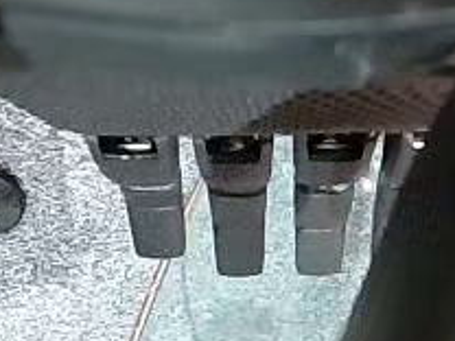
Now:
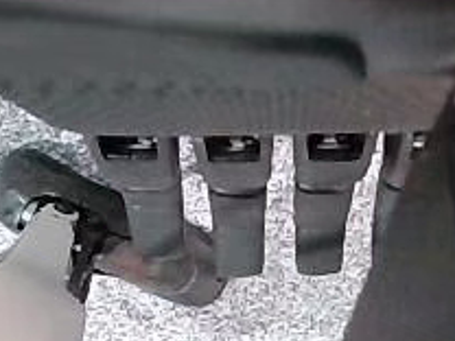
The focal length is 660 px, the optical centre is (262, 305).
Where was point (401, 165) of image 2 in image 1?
on the gripper
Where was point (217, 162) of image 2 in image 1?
on the gripper
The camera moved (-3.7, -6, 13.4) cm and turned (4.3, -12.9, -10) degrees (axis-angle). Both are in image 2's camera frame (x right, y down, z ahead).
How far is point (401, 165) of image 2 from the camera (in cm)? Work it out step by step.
In image 1: it moves with the camera, so can't triangulate
Estimated depth ≈ 14.6 cm
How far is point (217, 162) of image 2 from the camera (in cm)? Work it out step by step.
In image 1: it moves with the camera, so can't triangulate
Estimated depth ≈ 13.2 cm
